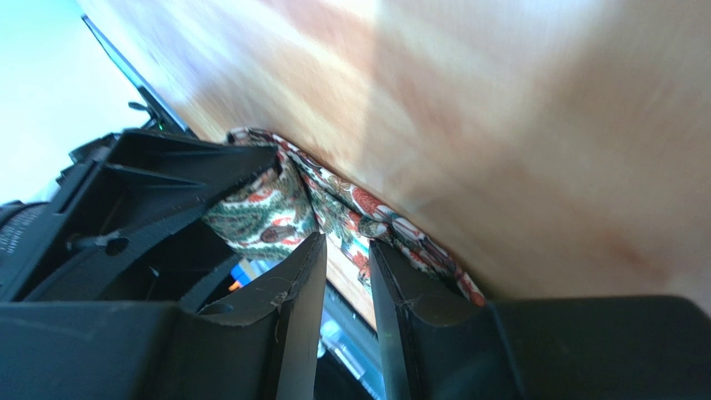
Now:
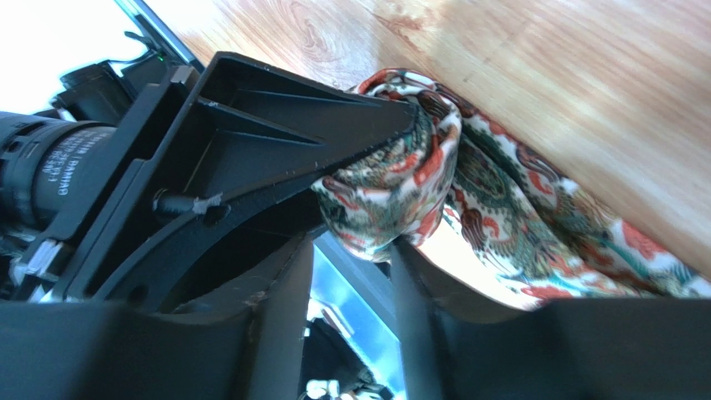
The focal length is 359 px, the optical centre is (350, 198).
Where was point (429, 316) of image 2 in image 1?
on the gripper
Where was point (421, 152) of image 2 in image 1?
moved
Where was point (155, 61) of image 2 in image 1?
[155, 130]
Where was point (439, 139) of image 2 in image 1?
moved
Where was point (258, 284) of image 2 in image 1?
on the gripper
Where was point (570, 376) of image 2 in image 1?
on the gripper
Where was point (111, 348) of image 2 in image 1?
on the gripper
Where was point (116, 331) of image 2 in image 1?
on the gripper
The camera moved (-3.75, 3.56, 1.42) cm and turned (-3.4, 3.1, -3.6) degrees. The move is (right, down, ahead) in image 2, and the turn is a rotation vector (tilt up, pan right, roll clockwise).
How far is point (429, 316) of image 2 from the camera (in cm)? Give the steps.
In image 1: it moves with the camera, so can't triangulate
Depth ≈ 6.8 cm
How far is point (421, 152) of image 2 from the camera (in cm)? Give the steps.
In image 1: it moved, so can't triangulate
Depth ≈ 12.3 cm
